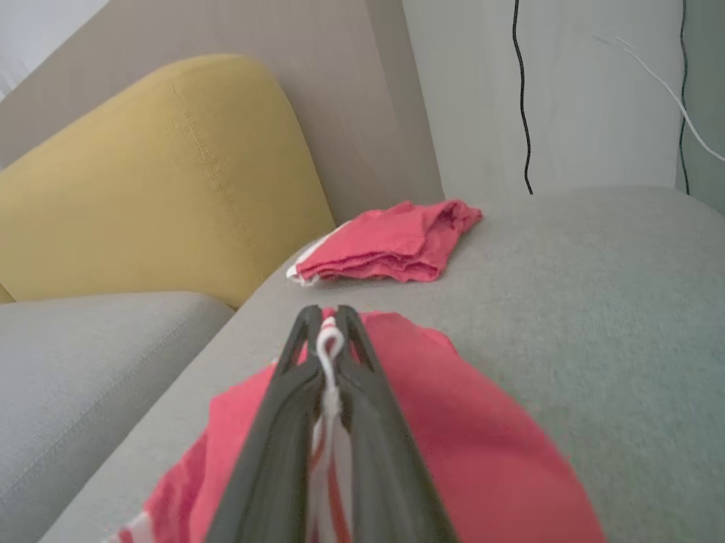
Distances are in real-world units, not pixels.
Measured point to point, the spot at (x=300, y=124) and the spot at (x=431, y=118) are 0.350 m apart.
Looking through the camera, the spot at (x=714, y=45) is about 0.698 m away.
Of the spot at (x=598, y=286) and the spot at (x=300, y=124), the one with the larger depth is the spot at (x=300, y=124).
From the lens, the spot at (x=607, y=381) is about 0.212 m away.
As far as I can tell, the spot at (x=431, y=118) is 0.960 m from the camera.
In camera coordinates, the spot at (x=203, y=119) has a depth of 0.548 m.
